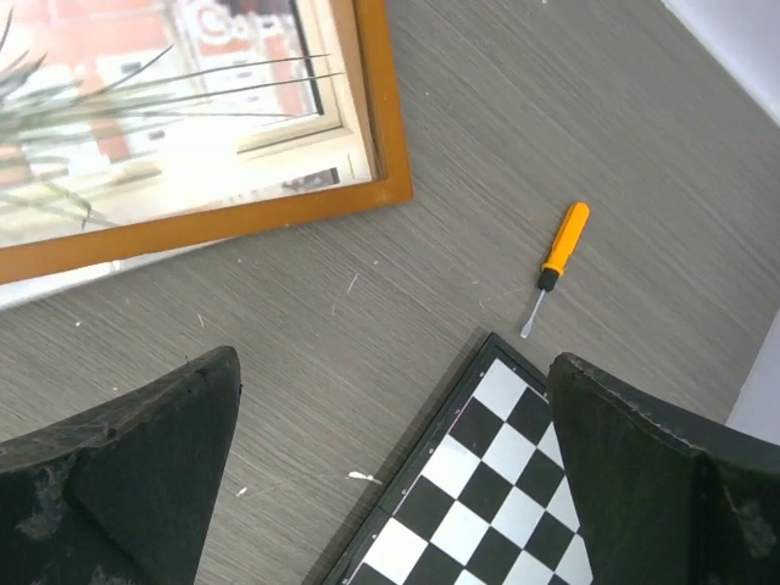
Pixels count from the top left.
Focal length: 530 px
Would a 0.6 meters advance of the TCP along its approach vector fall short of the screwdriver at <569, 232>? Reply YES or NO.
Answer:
NO
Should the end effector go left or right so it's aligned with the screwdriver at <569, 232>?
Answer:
Right, judging by the image.
